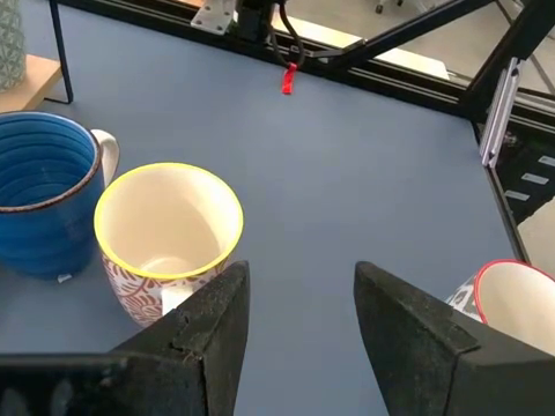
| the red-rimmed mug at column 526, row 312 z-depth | 26.3 centimeters. |
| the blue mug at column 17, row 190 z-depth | 26.2 centimeters. |
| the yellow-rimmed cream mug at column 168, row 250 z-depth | 28.2 centimeters. |
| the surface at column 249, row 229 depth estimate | 35.2 centimeters. |
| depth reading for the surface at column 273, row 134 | 45.4 centimeters. |
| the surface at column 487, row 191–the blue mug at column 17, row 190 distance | 51.1 centimeters. |
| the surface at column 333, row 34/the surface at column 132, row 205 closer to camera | The surface at column 132, row 205. |
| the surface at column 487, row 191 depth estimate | 48.8 centimeters. |
